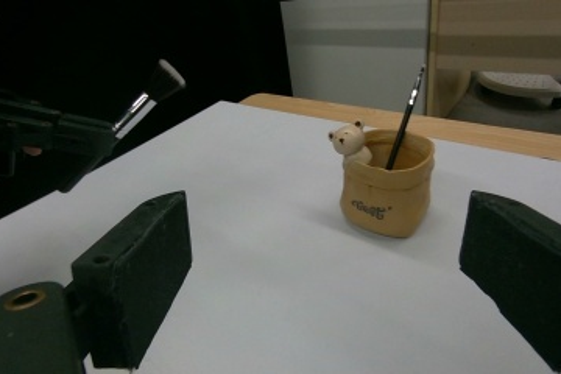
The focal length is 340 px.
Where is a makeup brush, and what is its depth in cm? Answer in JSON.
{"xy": [165, 81], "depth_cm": 28.2}
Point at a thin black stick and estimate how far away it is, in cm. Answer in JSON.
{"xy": [396, 148], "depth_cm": 30.8}
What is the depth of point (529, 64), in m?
1.22
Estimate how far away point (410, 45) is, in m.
1.39
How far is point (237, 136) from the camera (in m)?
0.54
